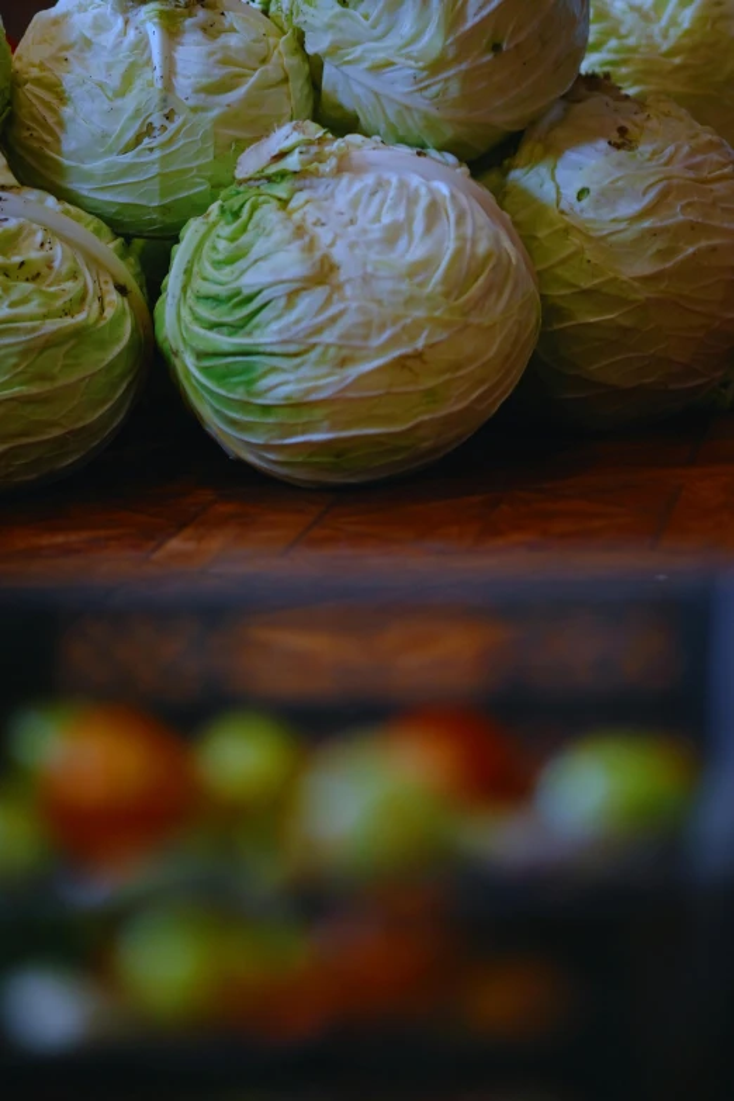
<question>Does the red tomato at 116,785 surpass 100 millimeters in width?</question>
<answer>No</answer>
